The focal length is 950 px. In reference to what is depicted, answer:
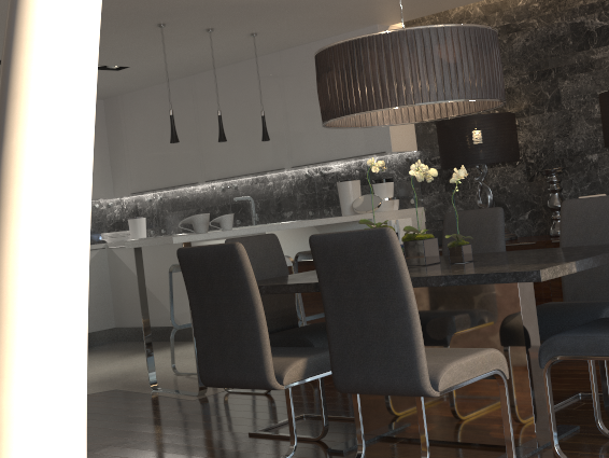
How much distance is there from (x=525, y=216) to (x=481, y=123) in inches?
35.5

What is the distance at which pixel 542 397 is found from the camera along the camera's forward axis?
3805 mm

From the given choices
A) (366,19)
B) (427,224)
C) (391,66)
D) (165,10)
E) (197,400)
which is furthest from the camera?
(427,224)

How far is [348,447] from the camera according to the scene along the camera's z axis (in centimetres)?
413

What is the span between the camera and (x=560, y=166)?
6964mm

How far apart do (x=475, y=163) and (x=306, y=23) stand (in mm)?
1694

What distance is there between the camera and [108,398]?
6.29m

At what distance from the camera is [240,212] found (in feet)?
30.3

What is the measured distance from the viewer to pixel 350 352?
3237 mm

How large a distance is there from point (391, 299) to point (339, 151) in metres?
4.91

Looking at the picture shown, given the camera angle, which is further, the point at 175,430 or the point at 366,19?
the point at 366,19

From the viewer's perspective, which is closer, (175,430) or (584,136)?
(175,430)

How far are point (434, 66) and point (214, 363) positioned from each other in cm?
144

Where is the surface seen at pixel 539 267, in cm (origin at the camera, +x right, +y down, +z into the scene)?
(81, 13, 325)

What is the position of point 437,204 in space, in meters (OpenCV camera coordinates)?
(1.09, -0.20, 7.73)

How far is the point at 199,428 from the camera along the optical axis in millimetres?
4982

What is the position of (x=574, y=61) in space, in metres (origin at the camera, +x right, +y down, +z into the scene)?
(1.97, -1.22, 6.81)

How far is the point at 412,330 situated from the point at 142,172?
697 cm

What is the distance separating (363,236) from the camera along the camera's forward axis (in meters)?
3.09

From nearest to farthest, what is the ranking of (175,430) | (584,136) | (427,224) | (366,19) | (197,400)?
(175,430)
(197,400)
(584,136)
(366,19)
(427,224)

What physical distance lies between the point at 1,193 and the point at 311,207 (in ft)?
26.9

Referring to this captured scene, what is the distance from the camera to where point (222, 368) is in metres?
3.68

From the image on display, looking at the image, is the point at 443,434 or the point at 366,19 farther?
the point at 366,19
